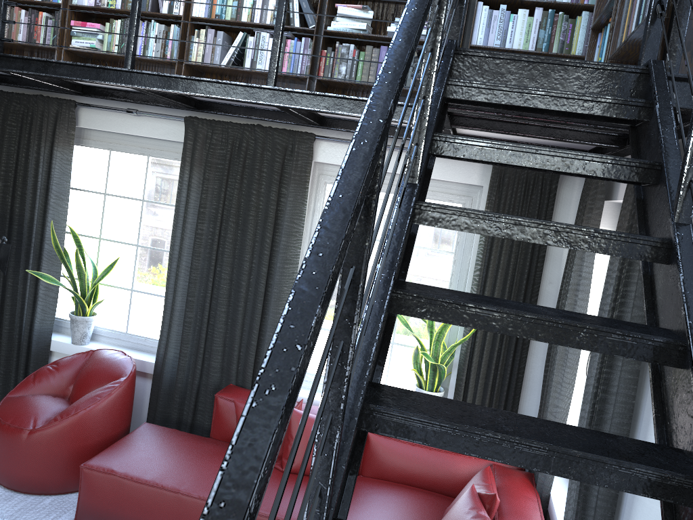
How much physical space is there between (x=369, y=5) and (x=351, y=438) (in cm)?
349

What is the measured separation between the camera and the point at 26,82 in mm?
4423

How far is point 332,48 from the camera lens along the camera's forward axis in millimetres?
3733

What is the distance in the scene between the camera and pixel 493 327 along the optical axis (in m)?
1.16

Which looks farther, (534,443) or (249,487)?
(534,443)

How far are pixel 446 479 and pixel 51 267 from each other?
3.13 m

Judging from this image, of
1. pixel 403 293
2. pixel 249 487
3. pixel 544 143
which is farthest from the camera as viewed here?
pixel 544 143

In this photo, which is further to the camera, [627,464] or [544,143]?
[544,143]

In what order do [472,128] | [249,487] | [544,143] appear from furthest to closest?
[544,143], [472,128], [249,487]

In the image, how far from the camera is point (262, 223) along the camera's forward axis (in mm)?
4053

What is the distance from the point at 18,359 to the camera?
449 centimetres

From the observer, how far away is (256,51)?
3.83 meters

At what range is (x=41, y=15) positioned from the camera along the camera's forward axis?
163 inches

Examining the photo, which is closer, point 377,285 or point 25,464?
point 377,285

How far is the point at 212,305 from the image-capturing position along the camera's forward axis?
4.18m

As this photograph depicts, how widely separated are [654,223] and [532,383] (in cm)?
266

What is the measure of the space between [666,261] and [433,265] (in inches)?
111

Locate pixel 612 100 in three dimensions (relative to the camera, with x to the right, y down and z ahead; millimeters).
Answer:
(705, -359, 1592)

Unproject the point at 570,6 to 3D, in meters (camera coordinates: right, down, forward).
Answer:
(1.28, -1.32, 3.44)

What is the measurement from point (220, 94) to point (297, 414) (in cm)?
189

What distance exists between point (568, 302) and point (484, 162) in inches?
74.3

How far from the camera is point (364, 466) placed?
368 cm

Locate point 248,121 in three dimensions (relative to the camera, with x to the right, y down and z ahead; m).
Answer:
(-0.68, -0.79, 4.14)
